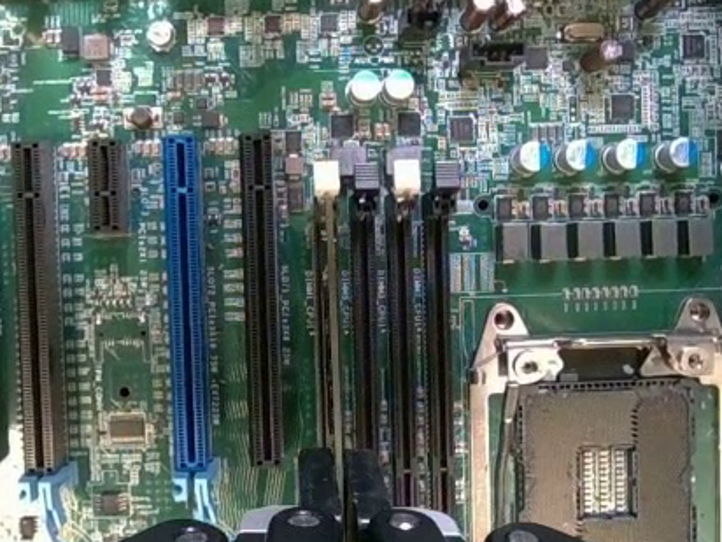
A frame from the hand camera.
The actual distance between the ram at (330, 341) and the surface at (340, 165) is close to 0.049 m.
Seen from the camera, the surface at (293, 455) lies at a depth of 0.195 m.
The ram at (330, 341) is at a depth of 0.195 m.
In this image, the depth of the surface at (510, 386) is roughly 0.201 m.
The surface at (42, 428) has a depth from the camera of 0.181 m.
The distance separating the surface at (598, 148) and the surface at (510, 386) is roughly 0.072 m.
Relative to the camera, the surface at (205, 342) sits at a depth of 0.190 m.
distance from the surface at (42, 428) to the surface at (205, 342) is roughly 0.051 m
